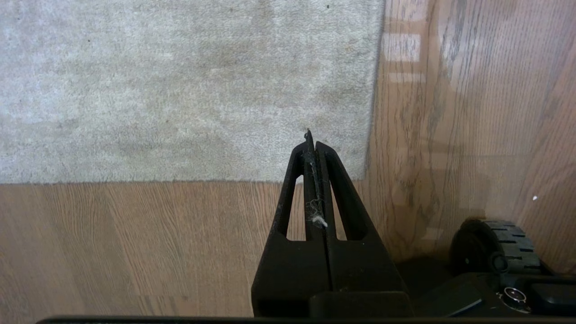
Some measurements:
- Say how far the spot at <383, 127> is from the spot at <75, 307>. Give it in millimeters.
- About 777 mm apart.
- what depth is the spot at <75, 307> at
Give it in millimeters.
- Roughly 662 mm.
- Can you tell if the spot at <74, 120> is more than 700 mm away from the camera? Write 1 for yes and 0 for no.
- 0
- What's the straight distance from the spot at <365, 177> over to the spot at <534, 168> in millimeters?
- Approximately 293 mm.
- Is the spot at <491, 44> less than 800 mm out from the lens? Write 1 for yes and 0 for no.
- 1
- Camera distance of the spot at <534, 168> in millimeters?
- The depth is 501 mm.
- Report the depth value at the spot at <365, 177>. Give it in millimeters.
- The spot at <365, 177> sits about 518 mm away.
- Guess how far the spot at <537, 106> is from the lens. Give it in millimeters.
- That's 462 mm.
